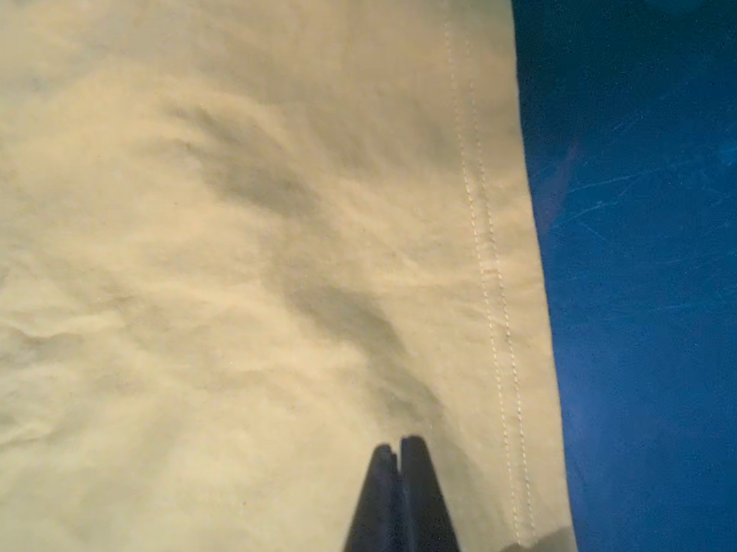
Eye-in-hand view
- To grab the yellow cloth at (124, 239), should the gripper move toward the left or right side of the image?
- left
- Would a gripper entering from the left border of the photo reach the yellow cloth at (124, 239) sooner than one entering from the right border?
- yes
